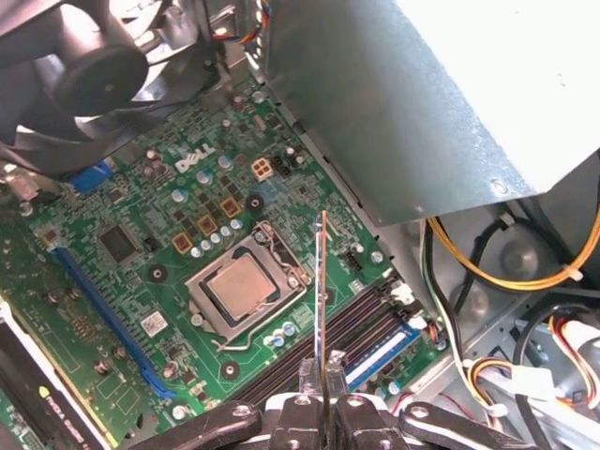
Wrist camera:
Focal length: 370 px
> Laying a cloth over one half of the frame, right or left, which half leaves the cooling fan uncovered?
right
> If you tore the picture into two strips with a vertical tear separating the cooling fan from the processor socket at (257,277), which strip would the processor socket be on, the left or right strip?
right
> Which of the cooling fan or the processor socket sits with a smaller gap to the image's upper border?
the cooling fan
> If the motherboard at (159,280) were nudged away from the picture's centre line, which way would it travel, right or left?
left
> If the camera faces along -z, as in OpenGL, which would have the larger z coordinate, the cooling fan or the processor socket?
the cooling fan
